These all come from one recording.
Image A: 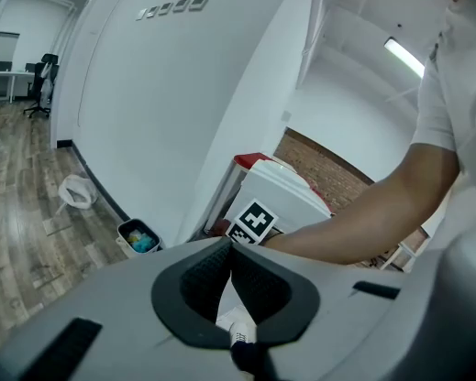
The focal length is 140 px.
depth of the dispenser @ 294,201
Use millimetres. 354 millimetres
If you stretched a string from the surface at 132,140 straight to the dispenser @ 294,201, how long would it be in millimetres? 833 millimetres
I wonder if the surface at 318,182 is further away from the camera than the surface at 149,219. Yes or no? yes
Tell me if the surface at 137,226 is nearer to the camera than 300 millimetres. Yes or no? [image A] no
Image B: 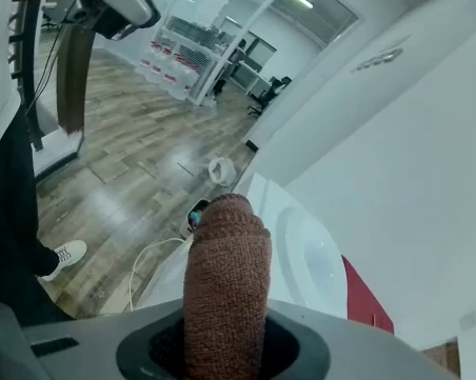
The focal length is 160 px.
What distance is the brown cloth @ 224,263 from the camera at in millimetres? 66 millimetres
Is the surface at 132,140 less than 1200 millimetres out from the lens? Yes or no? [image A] yes
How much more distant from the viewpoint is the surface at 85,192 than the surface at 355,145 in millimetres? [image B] 381 millimetres
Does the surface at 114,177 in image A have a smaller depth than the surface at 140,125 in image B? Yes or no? yes
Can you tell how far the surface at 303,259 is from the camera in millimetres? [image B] 186 millimetres
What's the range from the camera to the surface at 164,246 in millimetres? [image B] 886 millimetres
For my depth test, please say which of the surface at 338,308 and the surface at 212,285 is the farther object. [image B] the surface at 338,308
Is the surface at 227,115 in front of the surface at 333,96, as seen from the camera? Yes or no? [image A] yes
